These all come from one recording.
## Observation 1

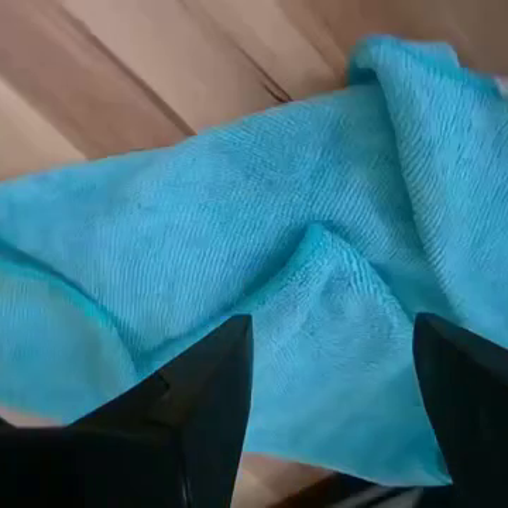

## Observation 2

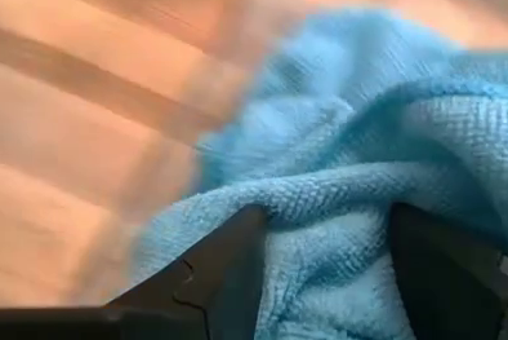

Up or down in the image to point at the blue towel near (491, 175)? up
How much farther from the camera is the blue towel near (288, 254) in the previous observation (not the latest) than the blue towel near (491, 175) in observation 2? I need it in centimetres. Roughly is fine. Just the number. 10
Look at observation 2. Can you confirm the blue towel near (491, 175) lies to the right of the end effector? yes
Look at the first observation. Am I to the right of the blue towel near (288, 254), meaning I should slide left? yes
